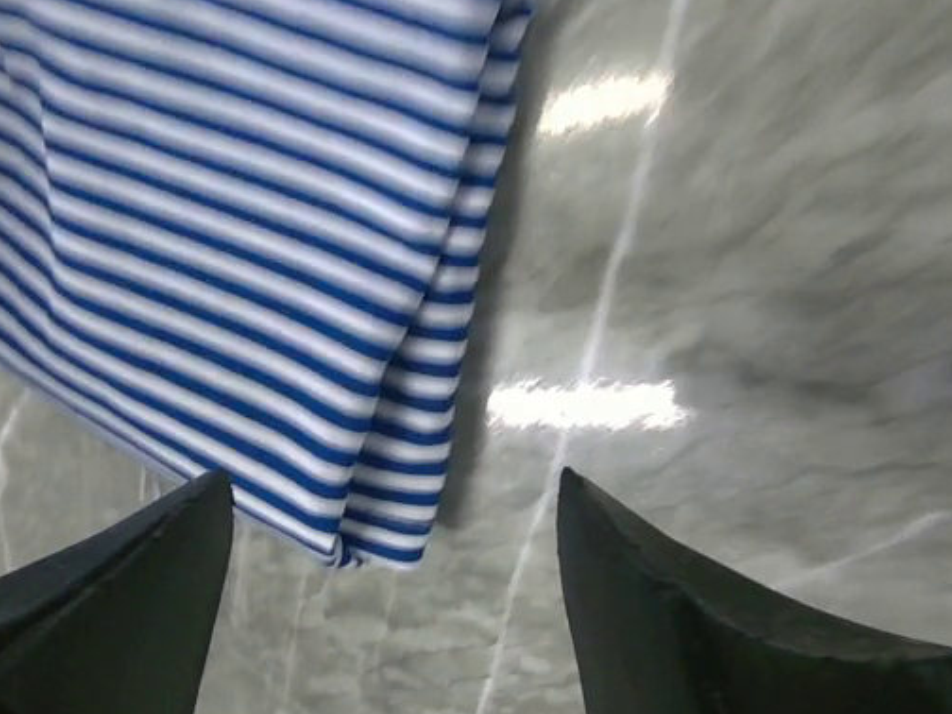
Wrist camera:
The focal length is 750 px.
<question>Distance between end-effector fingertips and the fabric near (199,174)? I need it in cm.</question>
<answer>Close to 9.8 cm.</answer>
